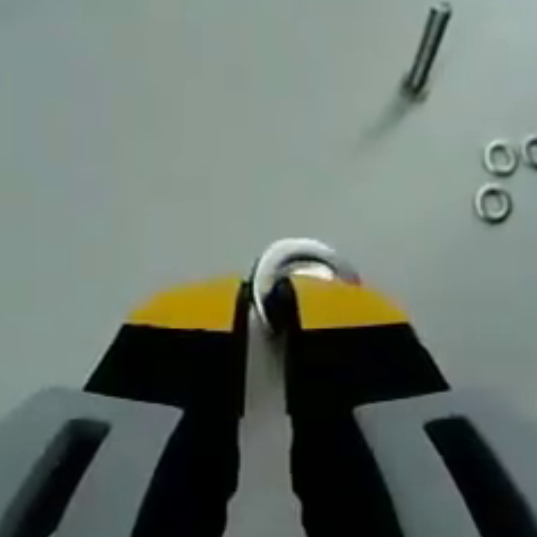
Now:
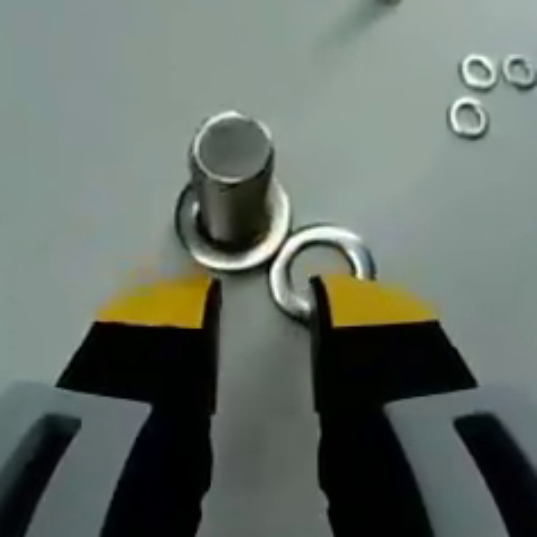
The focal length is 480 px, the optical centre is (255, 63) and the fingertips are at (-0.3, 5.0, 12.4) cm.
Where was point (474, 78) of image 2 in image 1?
[496, 163]
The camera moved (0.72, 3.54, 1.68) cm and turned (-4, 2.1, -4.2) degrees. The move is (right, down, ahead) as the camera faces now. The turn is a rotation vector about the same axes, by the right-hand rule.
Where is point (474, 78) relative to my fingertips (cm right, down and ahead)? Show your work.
Match in image 1: (496, 163)
Lens distortion: too large to triangulate
Estimated depth ≈ 19.8 cm
Right of the camera ≈ 9.8 cm
Down from the camera ≈ 0.7 cm
From the fingertips = (right, down, depth) - fingertips = (9.8, 0.7, 19.8) - (-0.3, 5.0, 12.4) = (10.1, -4.3, 7.4) cm
Is that point where the fingertips would close? no
